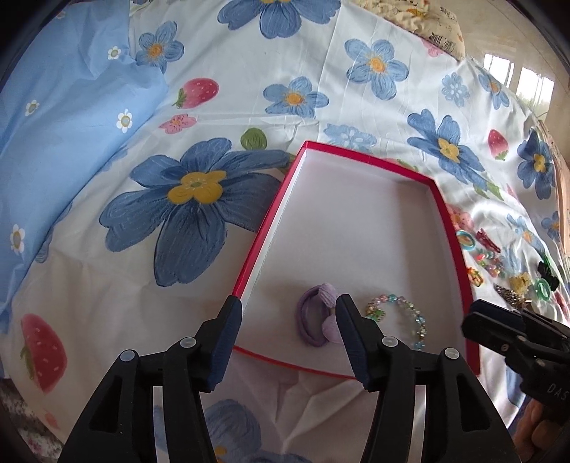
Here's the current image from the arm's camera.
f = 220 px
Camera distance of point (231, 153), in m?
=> about 0.324 m
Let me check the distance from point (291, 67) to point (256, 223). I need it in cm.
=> about 41.6 cm
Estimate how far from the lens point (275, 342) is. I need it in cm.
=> about 14.9 cm
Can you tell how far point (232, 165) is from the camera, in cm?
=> about 29.8 cm
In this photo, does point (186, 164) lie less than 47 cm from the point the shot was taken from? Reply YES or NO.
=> YES
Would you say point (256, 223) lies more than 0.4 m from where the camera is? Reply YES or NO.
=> NO
